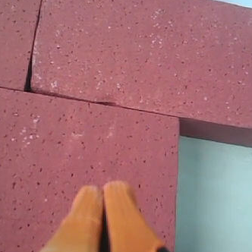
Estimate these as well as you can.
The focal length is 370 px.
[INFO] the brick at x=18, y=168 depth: 26.5 centimeters
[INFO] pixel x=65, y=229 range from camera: 8.8 centimeters
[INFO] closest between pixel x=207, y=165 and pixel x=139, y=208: Pixel x=139, y=208
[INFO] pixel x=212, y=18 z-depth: 33.7 centimeters
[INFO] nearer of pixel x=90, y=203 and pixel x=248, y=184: Pixel x=90, y=203
